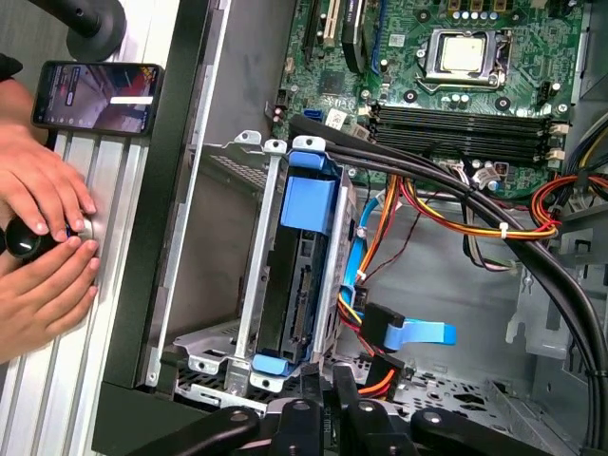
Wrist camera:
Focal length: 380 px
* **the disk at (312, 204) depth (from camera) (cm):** 19.1
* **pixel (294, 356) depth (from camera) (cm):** 19.0
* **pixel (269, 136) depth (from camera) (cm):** 35.8
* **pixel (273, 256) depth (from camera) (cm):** 19.8
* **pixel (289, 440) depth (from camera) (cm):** 8.9
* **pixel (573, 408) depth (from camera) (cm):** 22.7
